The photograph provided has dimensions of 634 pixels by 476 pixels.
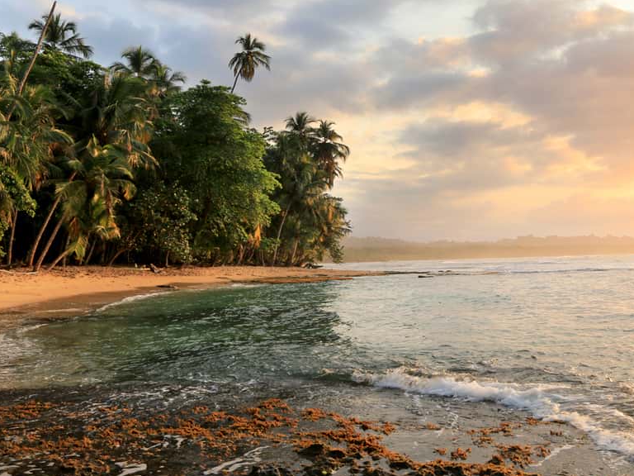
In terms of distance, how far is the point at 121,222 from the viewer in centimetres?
3245

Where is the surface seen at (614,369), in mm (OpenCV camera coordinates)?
(4776, 2107, 8474)

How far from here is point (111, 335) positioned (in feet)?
39.1

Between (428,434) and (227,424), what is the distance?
6.82ft

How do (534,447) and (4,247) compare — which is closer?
(534,447)

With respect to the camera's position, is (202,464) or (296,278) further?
(296,278)

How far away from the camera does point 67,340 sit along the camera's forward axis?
1109cm

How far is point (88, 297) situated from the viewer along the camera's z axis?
2070 centimetres

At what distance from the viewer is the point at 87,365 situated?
28.4ft

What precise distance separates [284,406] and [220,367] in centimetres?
278

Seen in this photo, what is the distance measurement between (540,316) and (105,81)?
2508cm

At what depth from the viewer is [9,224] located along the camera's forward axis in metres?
23.1

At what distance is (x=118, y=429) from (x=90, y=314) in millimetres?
11642

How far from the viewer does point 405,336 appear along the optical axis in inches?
480

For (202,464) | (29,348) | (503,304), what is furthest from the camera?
(503,304)

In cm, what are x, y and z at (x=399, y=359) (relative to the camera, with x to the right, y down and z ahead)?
(148, 218, 950)

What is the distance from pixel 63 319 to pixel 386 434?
12071mm

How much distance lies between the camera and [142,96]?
2996cm

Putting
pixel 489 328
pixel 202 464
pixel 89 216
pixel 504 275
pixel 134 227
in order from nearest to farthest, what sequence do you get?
1. pixel 202 464
2. pixel 489 328
3. pixel 89 216
4. pixel 134 227
5. pixel 504 275

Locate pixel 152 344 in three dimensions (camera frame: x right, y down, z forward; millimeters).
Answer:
(-3485, 2229, 11032)

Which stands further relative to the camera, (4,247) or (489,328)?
(4,247)

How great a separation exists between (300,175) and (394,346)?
41.4 metres

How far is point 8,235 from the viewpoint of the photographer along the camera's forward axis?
28413 mm
